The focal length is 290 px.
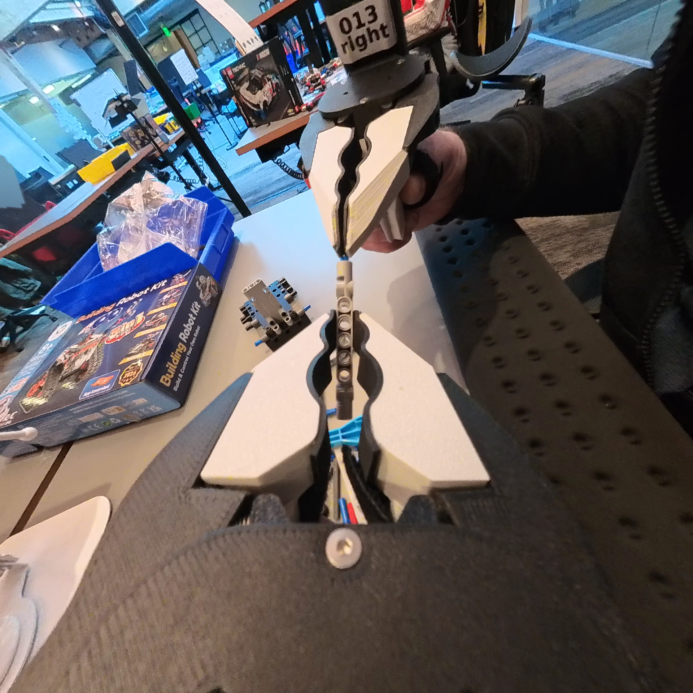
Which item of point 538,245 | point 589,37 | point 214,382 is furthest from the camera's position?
point 589,37

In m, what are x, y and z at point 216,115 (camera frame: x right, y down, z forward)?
(-2.116, -3.770, 4.741)

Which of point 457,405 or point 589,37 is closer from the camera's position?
point 457,405

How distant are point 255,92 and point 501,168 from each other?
1700 millimetres

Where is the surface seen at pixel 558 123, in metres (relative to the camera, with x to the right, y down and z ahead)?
(0.189, -0.199, 0.260)

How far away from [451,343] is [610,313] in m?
0.12

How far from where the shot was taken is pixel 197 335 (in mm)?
402

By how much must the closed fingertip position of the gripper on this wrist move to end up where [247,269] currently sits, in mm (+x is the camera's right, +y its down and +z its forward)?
(-172, -119, 353)

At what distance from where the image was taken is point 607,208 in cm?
29.5

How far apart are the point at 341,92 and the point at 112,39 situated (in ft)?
25.68

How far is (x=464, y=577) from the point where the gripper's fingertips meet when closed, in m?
0.12

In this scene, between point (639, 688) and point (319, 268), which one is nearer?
point (639, 688)

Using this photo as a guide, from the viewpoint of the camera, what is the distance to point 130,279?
1.530 feet

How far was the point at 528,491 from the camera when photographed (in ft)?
0.20

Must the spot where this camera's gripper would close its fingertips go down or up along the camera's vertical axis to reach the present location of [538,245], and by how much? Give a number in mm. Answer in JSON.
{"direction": "up", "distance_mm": 405}

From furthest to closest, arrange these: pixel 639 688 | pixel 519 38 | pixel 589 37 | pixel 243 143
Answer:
1. pixel 589 37
2. pixel 243 143
3. pixel 519 38
4. pixel 639 688

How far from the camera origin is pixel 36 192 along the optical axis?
3.11m

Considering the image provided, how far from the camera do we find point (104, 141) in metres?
4.14

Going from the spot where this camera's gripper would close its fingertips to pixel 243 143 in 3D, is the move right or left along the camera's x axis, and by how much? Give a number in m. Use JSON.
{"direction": "left", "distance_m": 0.517}

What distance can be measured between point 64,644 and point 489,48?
2221mm

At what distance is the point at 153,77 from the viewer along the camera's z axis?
3.670 feet

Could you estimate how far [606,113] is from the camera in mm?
248

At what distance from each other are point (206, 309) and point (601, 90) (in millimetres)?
502

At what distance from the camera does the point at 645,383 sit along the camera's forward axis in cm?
17.9

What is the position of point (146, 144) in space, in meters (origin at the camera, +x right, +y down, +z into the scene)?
(-1.721, -1.740, 2.500)

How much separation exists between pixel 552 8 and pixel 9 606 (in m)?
4.73

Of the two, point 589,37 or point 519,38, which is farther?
point 589,37
